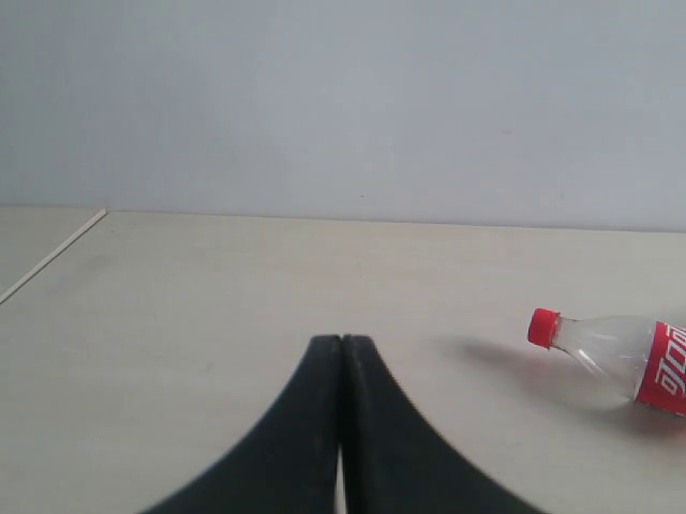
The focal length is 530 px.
What's the camera's distance to the point at x=195, y=257? (in centimetres)
59.8 cm.
distance from camera to the point at x=381, y=278? (in centimetres)
54.9 cm.
Which has more distance from the camera: the point at x=664, y=479 or the point at x=662, y=90?
The point at x=662, y=90.
Which one is closer to the lens, the point at x=422, y=328 or the point at x=423, y=96, in this image?
The point at x=422, y=328.
In three-dimensional space, how far apart are the point at x=662, y=90 and the point at x=423, y=96? (in centimetres)
24.3 cm.
How far is the point at x=664, y=479 away from the point at x=422, y=328? (in centimetres)
20.2 cm.
